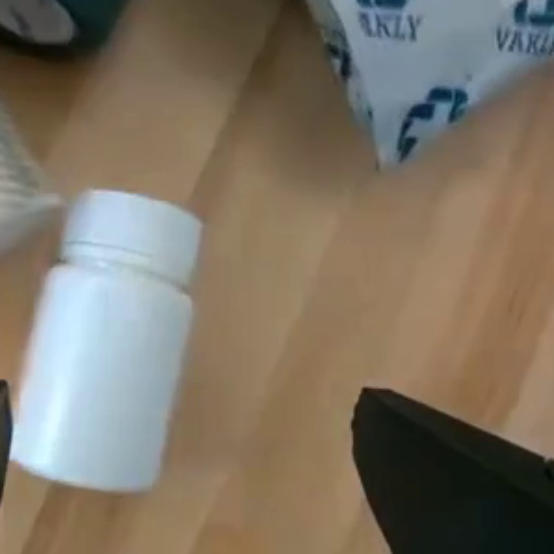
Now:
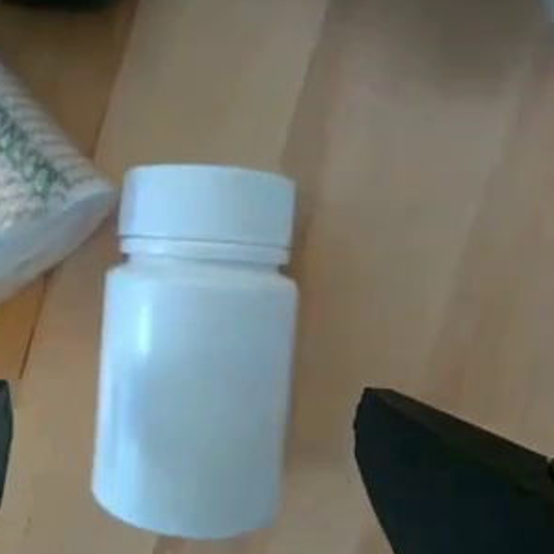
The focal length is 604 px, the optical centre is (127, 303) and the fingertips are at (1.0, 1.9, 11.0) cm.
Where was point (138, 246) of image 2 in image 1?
[86, 251]
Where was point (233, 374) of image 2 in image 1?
[144, 361]
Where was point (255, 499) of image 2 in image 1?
[149, 460]
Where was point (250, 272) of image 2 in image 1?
[165, 285]
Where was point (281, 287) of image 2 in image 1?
[183, 300]
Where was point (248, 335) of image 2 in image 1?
[159, 332]
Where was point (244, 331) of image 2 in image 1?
[157, 329]
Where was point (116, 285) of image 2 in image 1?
[57, 280]
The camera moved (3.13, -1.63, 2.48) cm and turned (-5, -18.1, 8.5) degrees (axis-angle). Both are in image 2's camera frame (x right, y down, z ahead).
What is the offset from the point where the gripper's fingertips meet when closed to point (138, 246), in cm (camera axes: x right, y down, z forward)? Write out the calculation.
Same point in image 1: (86, 251)
Lens distortion: small
Corrected for the turn = (86, 251) rotated by (5, 18.1, -8.5) degrees = (268, 187)
Shift in x = 268 - 138 = 130 px
Pixels from centre = 268 - 127 = 141 px
Depth = (focal length * move right - pixels from centre * move ahead) / shift = (604 * 3.13 - 141 * 2.48) / 130 = (1890.52 - 349.68) / 130 = 1540.84 / 130 = 11.9 cm
Right of the camera = (x - centre x) * depth / focal length = (138 - 127) * 11.9 / 604 = 0.2 cm
Down from the camera = (y - centre y) * depth / focal length = (246 - 303) * 11.9 / 604 = -1.1 cm
Offset = (right, down, depth) - fingertips = (0.2, -1.1, 11.9) - (1.0, 1.9, 11.0) = (-0.8, -3.0, 0.9) cm
Between the fingers? no
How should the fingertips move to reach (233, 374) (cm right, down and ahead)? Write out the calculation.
Same point in image 1: (144, 361)
Lens distortion: small
Corrected for the turn = (144, 361) rotated by (5, 18.1, -8.5) degrees = (347, 292)
Shift in x = 347 - 233 = 114 px
Pixels from centre = 347 - 127 = 220 px
Depth = (focal length * move right - pixels from centre * move ahead) / shift = (604 * 3.13 - 220 * 2.48) / 114 = (1890.52 - 545.6) / 114 = 1344.92 / 114 = 11.8 cm
Right of the camera = (x - centre x) * depth / focal length = (233 - 127) * 11.8 / 604 = 2.1 cm
Down from the camera = (y - centre y) * depth / focal length = (374 - 303) * 11.8 / 604 = 1.4 cm
Offset = (right, down, depth) - fingertips = (2.1, 1.4, 11.8) - (1.0, 1.9, 11.0) = (1.1, -0.5, 0.8) cm
Between the fingers? maybe
